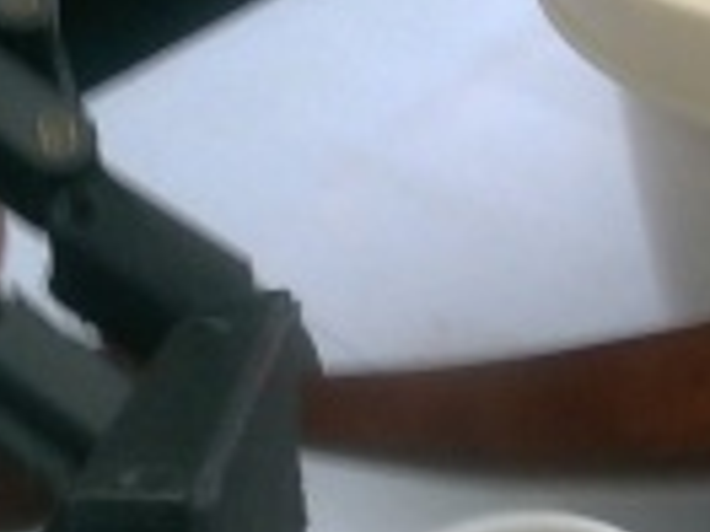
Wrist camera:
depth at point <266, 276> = 16 in.
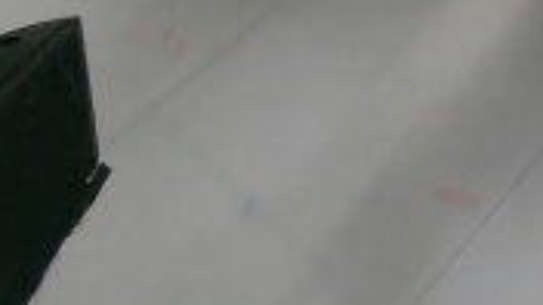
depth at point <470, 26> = 8 in.
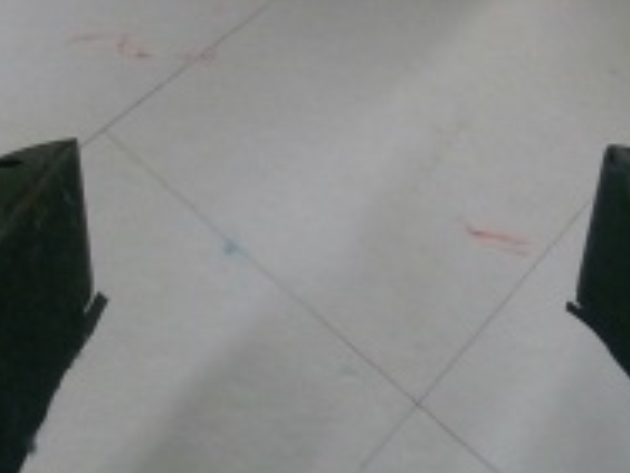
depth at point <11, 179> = 4 in.
